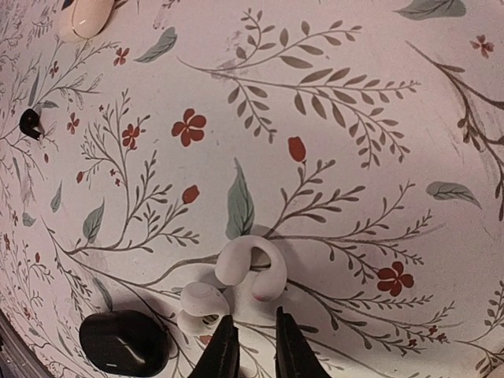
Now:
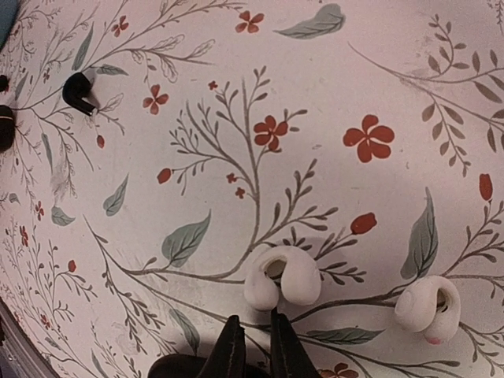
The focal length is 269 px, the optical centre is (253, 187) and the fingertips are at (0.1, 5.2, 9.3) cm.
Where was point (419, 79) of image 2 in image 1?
[227, 70]
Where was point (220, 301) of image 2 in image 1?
[117, 266]
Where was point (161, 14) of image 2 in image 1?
[75, 58]
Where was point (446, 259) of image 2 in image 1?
[265, 220]
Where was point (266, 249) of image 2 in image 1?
[135, 221]
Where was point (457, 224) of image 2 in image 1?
[271, 186]
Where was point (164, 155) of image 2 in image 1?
[78, 162]
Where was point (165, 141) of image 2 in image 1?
[79, 152]
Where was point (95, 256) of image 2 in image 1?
[49, 245]
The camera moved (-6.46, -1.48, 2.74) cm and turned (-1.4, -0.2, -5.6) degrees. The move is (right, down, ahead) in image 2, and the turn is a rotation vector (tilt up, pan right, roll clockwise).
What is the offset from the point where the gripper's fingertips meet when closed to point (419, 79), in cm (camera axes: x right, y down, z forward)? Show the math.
In image 1: (227, 70)
Lens distortion: too large to triangulate
Depth by eye ≈ 7.8 cm
Right of the camera ≈ 5.9 cm
Down from the camera ≈ -3.8 cm
From the fingertips = (right, down, depth) − fingertips = (5.9, -3.8, 7.8) − (0.1, 5.2, 9.3) = (5.8, -9.0, -1.5) cm
Is that point where the fingertips would close? no
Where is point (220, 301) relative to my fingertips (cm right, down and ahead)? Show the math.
In image 1: (117, 266)
Lens distortion: too large to triangulate
Depth by eye ≈ 10.5 cm
Right of the camera ≈ -1.3 cm
Down from the camera ≈ 4.8 cm
From the fingertips = (right, down, depth) − fingertips = (-1.3, 4.8, 10.5) − (0.1, 5.2, 9.3) = (-1.4, -0.4, 1.2) cm
Is that point where the fingertips would close? maybe
